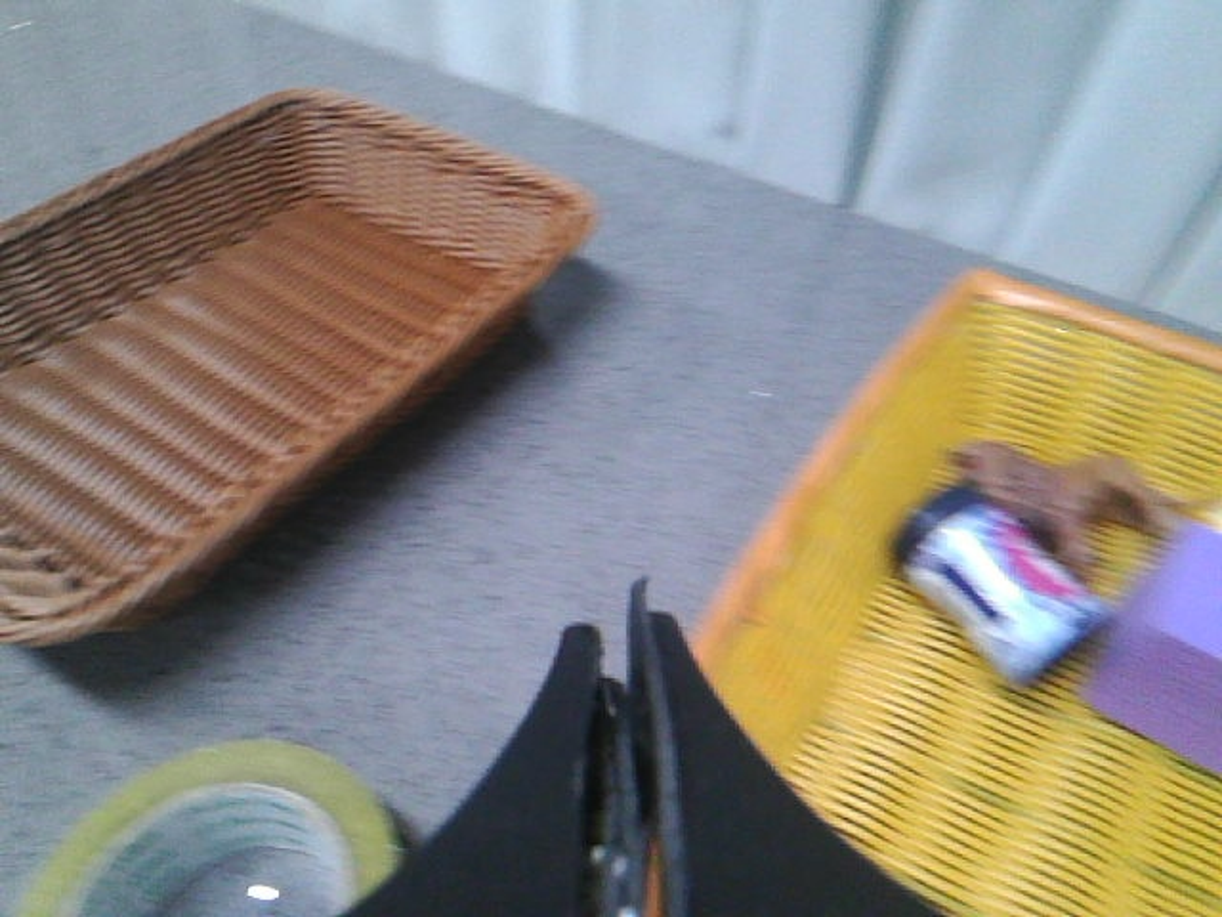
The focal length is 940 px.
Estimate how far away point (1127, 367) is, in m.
0.447
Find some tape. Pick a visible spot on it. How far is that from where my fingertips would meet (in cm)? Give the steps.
Where the fingertips would meet: at (629, 694), depth ≈ 11.7 cm
Tape: at (264, 830), depth ≈ 32.8 cm
Ahead = object depth − fingertip depth = 32.8 − 11.7 = 21.1 cm
Right of the fingertips ≈ -12.1 cm
Down from the fingertips ≈ 10.4 cm
Distance = √(ahead² + right² + down²) = √(21.1² + (-12.1)² + 10.4²) = 26.5 cm
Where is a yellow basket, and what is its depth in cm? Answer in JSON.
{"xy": [1003, 801], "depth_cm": 35.1}
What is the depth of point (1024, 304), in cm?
45.7
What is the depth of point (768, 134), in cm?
62.8
